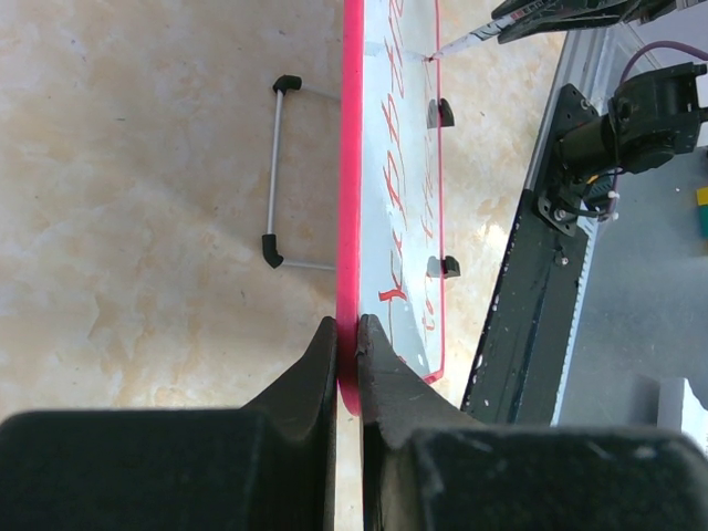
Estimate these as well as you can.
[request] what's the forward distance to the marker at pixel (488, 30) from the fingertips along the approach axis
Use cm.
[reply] 26.9 cm
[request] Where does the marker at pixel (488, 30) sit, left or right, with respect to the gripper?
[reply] Right
